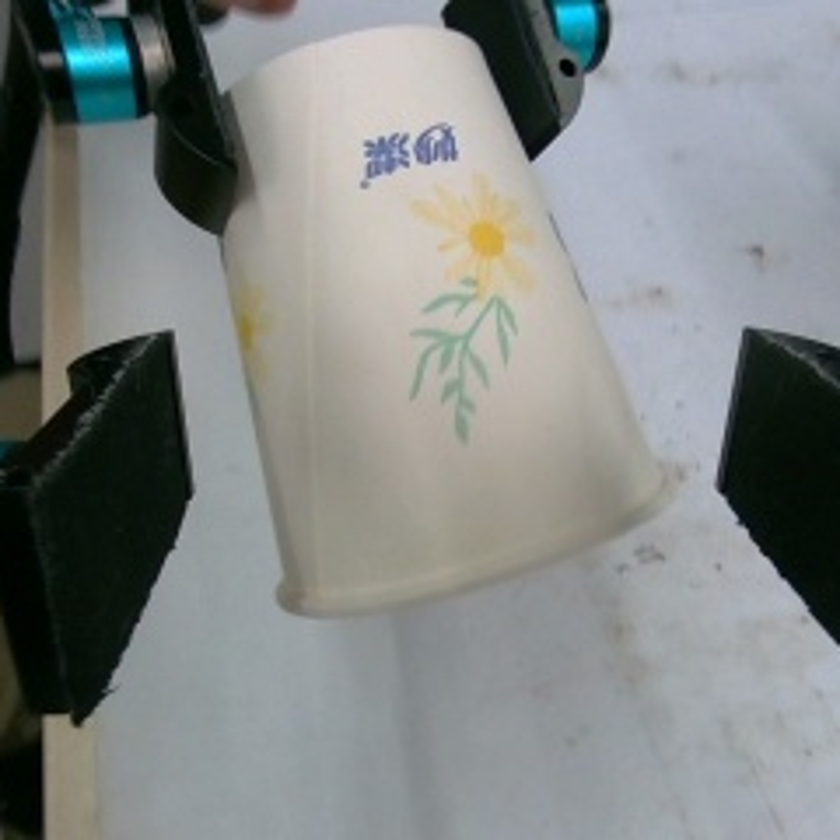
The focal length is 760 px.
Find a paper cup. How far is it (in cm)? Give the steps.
Location: (460, 463)
Endpoints: (318, 48), (483, 579)
Size in pixels = √((483 - 318)² + (579 - 48)²) = 556 px
Real size ≈ 8.7 cm
Distance = focal length × real size / size in pixels = 760 × 8.7 / 556 = 11.9 cm
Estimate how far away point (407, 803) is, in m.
0.190
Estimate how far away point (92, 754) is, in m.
0.193
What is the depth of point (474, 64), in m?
0.130
